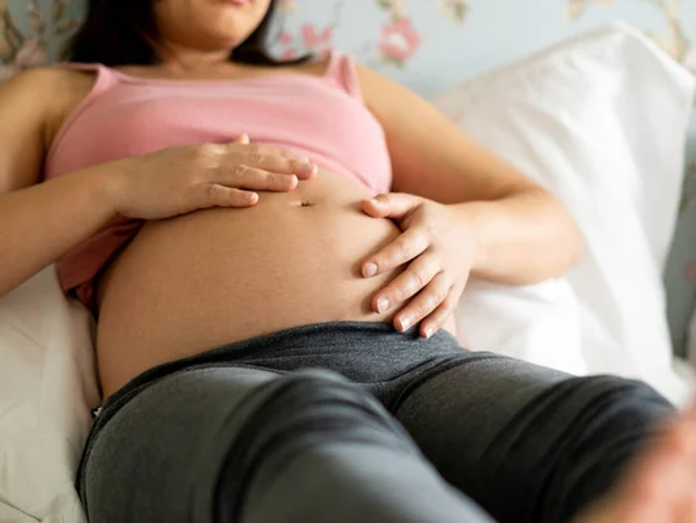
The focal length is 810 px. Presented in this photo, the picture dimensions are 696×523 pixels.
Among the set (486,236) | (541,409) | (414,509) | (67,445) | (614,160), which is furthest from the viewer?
(614,160)

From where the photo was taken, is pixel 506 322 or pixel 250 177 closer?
pixel 250 177

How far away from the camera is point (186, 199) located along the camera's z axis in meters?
0.82

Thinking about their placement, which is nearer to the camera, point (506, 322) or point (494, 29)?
point (506, 322)

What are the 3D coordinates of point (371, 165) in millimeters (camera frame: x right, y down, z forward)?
(29, -119, 1004)

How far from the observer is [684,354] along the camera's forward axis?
4.55ft

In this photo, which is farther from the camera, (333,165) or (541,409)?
(333,165)

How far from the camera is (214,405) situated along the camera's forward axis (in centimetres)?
53

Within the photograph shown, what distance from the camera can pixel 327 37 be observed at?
4.35 ft

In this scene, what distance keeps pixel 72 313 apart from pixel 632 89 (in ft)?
2.97

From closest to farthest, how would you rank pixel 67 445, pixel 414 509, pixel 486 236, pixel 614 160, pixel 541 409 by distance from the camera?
1. pixel 414 509
2. pixel 541 409
3. pixel 67 445
4. pixel 486 236
5. pixel 614 160

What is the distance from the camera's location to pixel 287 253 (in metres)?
0.78

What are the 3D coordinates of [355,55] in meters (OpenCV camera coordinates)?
(0.01, -0.34, 1.33)

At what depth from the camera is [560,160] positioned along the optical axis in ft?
3.94

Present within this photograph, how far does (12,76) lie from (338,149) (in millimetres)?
505

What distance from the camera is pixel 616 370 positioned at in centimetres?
112

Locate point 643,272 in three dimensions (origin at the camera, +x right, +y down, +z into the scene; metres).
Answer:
(0.44, 0.02, 1.21)

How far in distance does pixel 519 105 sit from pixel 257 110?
0.44m

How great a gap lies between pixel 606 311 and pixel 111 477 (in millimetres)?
801

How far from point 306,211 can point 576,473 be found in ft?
1.33

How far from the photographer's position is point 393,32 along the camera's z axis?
134cm

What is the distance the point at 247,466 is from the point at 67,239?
47 centimetres

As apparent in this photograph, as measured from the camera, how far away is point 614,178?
4.01ft
